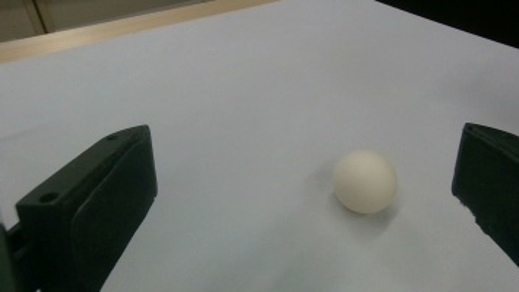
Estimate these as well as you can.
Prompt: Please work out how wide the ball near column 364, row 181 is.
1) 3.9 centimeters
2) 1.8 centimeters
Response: 1)

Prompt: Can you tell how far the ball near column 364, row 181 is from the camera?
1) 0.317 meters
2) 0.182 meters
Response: 2)

